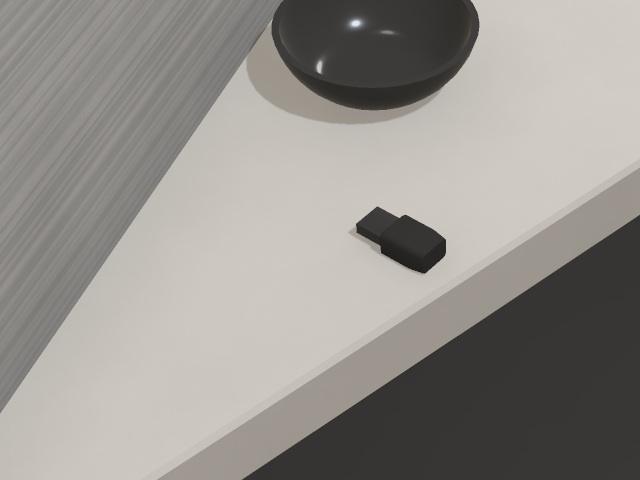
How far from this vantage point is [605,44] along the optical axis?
2.139ft

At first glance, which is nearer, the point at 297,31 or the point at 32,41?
the point at 32,41

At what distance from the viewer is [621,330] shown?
1702 millimetres

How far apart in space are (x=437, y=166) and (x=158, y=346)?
132mm

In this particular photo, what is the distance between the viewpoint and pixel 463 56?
60.6cm

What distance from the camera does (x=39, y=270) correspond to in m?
0.524

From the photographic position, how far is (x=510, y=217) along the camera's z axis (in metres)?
0.579

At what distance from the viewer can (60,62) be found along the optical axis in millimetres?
505

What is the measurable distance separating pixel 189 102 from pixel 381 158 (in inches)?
2.99

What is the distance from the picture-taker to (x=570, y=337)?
1.697 meters

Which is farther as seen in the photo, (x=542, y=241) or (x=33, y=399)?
(x=542, y=241)

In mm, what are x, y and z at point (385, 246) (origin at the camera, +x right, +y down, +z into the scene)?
(23, 2, 562)

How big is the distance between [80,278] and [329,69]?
14.6 centimetres

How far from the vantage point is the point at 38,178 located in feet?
1.670

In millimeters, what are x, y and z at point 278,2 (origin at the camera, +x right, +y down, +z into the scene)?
(-17, -100, 677)

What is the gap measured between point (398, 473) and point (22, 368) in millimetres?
1077
